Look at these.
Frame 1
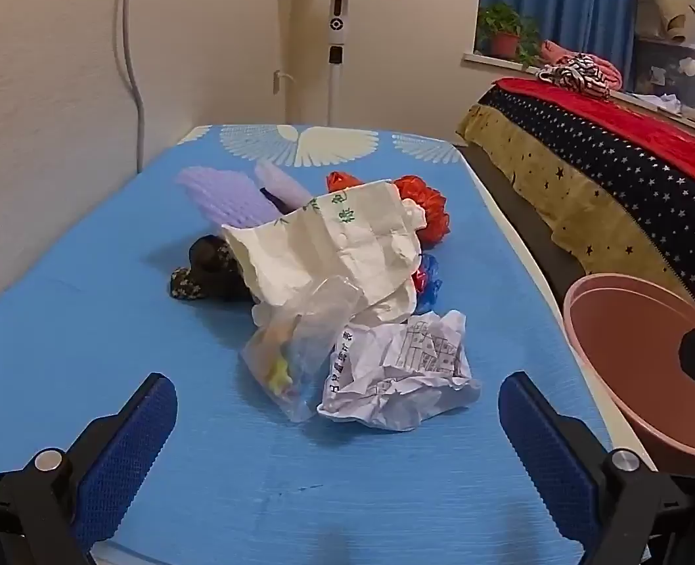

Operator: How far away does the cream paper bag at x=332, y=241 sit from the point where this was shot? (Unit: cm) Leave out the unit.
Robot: 27.0
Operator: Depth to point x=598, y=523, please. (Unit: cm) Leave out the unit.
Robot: 5.5
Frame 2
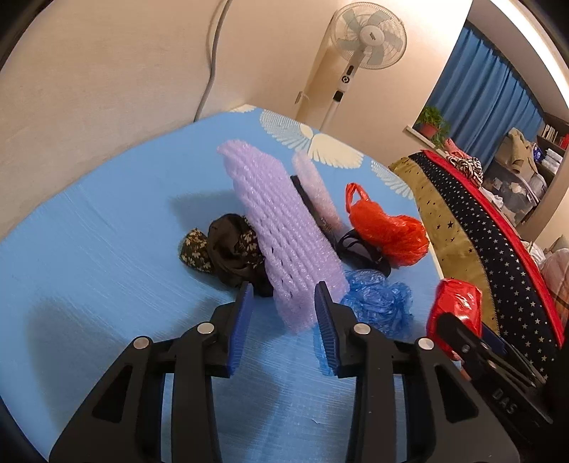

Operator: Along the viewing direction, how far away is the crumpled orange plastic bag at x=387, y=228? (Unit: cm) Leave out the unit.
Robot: 19.3
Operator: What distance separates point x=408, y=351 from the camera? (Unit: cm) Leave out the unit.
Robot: 6.4
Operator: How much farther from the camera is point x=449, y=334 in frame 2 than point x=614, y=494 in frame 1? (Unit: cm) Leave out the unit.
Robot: 5.2
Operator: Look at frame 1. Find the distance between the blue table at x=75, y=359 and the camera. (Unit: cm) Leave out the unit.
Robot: 22.3
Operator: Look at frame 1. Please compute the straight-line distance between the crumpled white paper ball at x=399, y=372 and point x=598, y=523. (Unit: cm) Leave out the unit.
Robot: 15.4
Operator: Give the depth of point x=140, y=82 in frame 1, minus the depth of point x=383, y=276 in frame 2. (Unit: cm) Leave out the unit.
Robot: 25.2
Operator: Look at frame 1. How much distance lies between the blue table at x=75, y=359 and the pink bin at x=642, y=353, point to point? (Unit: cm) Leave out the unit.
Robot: 56.6
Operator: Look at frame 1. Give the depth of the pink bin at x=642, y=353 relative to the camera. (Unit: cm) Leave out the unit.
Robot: 39.2
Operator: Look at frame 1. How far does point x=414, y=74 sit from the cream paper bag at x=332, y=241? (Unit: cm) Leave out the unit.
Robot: 156.7
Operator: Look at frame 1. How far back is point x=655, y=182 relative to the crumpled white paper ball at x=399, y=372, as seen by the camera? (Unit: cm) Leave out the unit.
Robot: 22.6
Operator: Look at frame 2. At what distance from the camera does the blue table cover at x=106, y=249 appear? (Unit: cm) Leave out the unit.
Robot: 12.7
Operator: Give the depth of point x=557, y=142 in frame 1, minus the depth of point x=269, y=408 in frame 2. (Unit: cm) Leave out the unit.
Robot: 62.0
